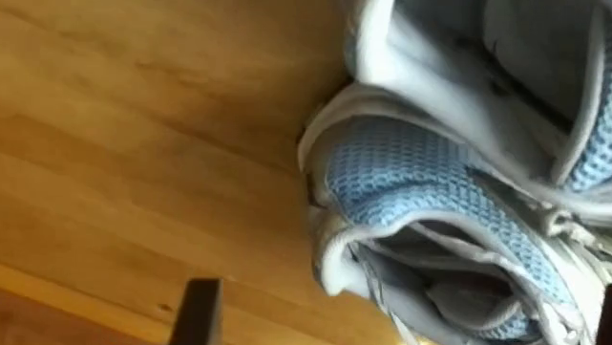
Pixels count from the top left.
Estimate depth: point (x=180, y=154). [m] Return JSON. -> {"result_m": 0.384}
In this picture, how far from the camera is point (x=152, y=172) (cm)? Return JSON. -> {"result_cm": 39.5}
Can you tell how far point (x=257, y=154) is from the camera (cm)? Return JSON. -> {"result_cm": 37.7}
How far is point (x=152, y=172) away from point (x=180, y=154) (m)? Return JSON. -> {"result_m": 0.023}
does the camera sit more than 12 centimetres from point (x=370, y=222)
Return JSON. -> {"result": true}
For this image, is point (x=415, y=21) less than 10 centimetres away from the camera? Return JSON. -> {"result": false}
